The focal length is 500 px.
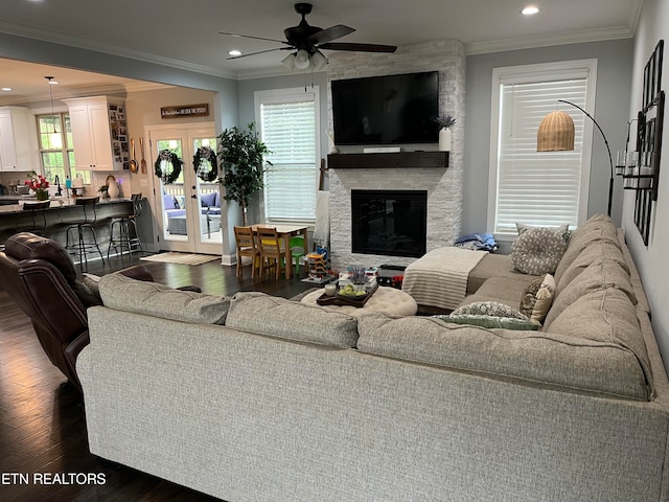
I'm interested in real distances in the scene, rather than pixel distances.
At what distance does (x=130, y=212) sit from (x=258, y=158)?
286 cm

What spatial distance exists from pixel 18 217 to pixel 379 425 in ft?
22.4

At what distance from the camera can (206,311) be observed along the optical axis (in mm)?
2010

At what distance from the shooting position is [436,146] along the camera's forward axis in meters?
5.66

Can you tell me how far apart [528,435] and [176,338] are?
134cm

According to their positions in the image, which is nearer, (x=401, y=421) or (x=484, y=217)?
(x=401, y=421)

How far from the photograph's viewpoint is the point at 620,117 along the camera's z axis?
200 inches

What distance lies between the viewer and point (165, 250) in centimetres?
845

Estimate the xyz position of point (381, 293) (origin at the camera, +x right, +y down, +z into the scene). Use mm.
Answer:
(373, 340, 3975)

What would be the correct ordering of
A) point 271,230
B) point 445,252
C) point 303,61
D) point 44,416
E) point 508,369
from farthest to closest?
point 271,230
point 445,252
point 303,61
point 44,416
point 508,369

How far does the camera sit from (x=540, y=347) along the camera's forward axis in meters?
1.45

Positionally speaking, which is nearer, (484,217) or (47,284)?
(47,284)

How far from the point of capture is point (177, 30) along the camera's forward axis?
4785mm

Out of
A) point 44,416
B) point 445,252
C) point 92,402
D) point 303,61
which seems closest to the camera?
point 92,402

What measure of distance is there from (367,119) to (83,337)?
415cm

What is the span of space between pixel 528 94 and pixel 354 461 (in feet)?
16.1

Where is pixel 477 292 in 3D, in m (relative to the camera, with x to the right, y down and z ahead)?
(1.12, 0.33, 3.90)

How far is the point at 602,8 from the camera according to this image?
14.2ft

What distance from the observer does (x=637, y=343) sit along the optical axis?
57.3 inches

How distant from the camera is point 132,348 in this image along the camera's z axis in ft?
7.02

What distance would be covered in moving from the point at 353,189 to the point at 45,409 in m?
4.13

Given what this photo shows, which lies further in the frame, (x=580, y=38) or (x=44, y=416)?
(x=580, y=38)

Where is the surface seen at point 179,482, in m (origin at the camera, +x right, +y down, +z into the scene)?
(-0.67, 0.99, 2.13)
